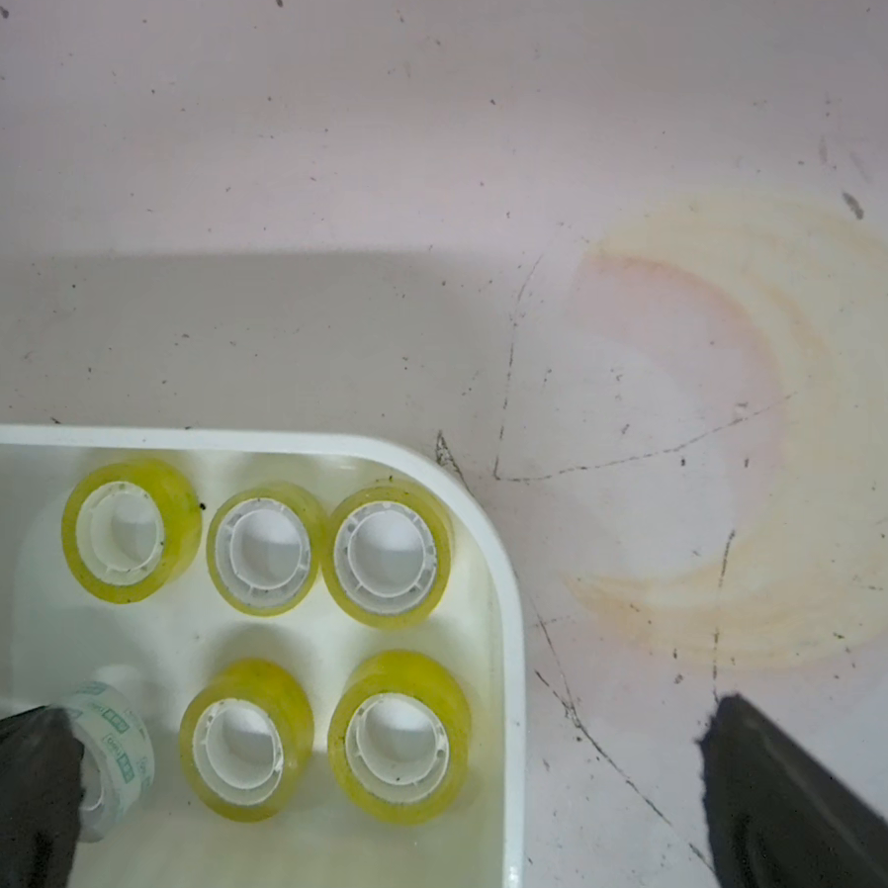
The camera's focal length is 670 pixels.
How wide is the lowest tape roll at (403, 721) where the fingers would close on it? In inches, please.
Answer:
~1.9 inches
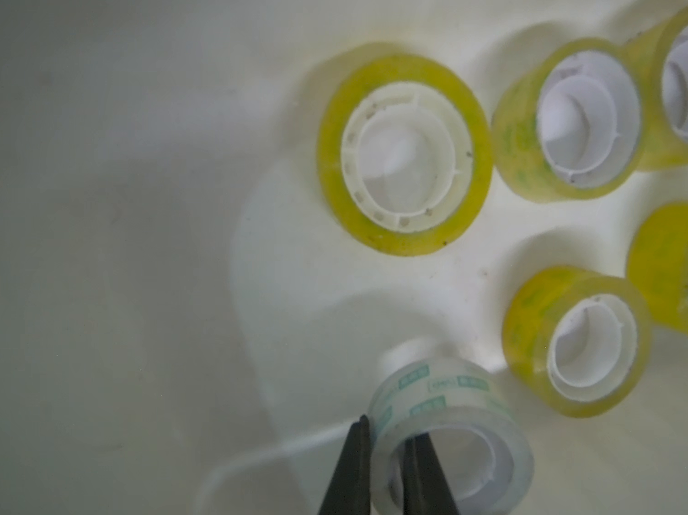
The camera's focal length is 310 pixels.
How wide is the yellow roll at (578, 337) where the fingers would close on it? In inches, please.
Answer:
~2.0 inches
